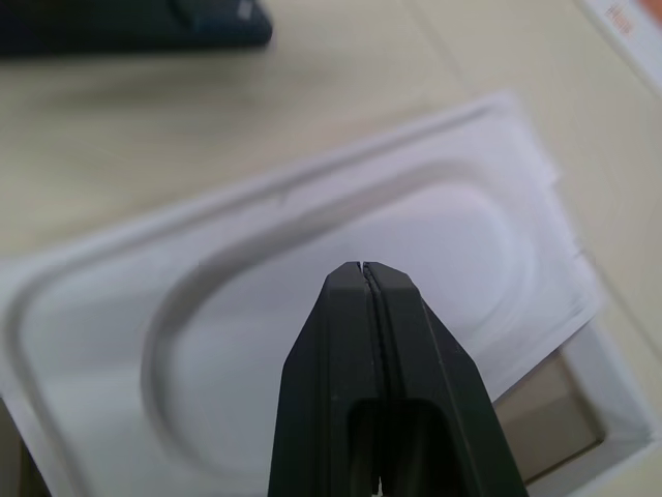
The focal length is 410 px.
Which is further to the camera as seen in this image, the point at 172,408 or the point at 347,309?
the point at 172,408

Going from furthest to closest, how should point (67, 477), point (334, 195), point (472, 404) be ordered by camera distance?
point (334, 195), point (67, 477), point (472, 404)

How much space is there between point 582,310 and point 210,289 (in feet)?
0.484

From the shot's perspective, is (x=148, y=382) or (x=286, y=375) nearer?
(x=286, y=375)

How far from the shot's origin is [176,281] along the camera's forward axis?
10.8 centimetres

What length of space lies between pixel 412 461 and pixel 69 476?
7.8cm

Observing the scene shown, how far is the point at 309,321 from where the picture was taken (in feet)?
0.240

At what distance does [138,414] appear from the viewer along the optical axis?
9.6 centimetres

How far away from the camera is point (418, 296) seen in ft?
0.245

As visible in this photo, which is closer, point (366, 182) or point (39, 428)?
point (39, 428)

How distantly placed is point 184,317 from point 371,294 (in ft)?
0.181

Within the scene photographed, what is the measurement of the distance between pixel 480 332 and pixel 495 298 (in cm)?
1.4

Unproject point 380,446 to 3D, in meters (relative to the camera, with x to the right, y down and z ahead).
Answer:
(0.008, 0.030, 0.061)

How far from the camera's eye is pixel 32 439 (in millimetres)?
90

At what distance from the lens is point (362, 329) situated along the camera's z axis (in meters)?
0.067

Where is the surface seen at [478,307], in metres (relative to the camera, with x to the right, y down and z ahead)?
(0.053, 0.021, 0.142)

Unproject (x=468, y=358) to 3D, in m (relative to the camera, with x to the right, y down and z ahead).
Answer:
(0.023, 0.018, 0.066)

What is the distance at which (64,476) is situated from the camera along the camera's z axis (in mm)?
90

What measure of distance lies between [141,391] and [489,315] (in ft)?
0.365

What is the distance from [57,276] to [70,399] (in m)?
0.029

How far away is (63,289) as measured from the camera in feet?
0.326

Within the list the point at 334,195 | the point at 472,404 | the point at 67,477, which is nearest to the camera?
the point at 472,404

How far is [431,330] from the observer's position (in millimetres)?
68
